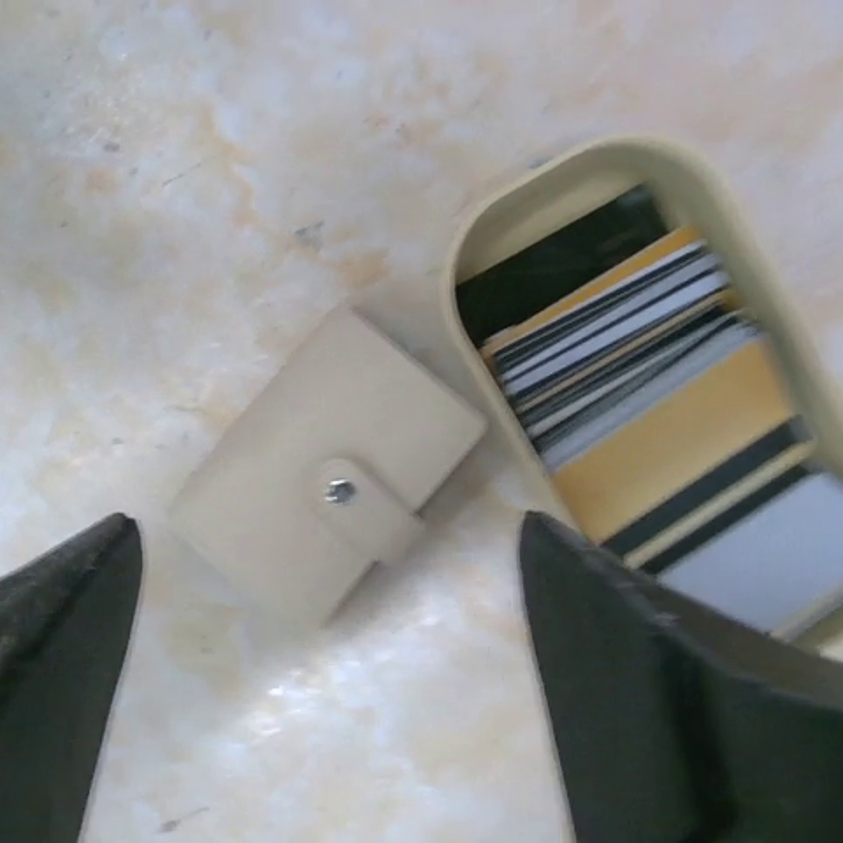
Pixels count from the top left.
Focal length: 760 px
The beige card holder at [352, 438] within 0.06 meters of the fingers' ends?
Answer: no
